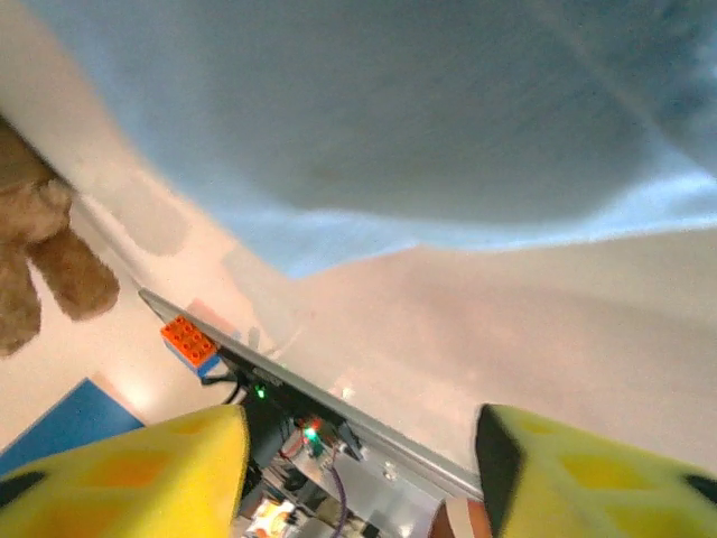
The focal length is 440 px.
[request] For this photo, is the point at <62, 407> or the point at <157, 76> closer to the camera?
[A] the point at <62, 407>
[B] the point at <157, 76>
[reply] B
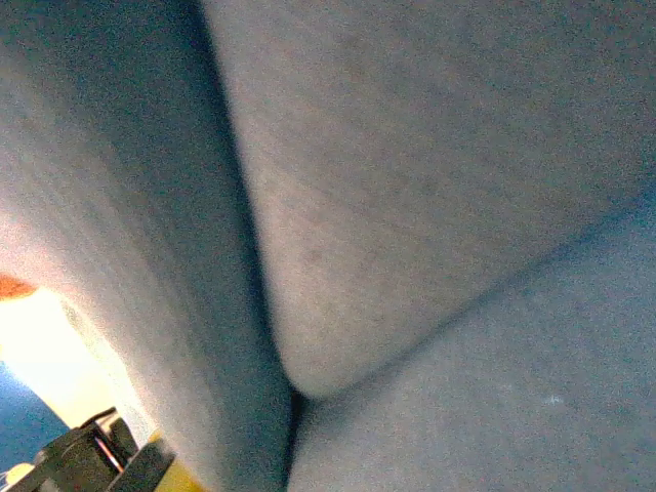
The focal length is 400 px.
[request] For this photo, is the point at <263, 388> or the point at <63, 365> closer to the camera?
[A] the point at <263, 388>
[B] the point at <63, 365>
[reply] A
